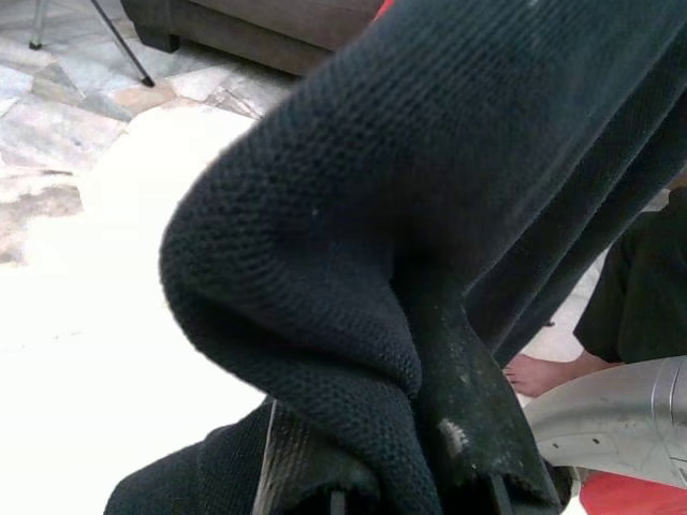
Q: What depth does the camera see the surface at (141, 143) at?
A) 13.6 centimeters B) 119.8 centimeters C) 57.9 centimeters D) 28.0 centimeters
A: B
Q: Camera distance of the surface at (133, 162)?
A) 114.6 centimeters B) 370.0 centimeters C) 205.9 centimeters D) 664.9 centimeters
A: A
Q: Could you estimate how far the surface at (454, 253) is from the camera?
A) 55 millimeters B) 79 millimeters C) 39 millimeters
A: B
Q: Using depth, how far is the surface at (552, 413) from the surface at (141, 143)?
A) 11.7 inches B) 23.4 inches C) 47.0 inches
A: C
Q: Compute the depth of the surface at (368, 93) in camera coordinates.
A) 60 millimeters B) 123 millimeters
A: A
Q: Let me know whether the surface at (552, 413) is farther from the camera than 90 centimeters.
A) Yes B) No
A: B
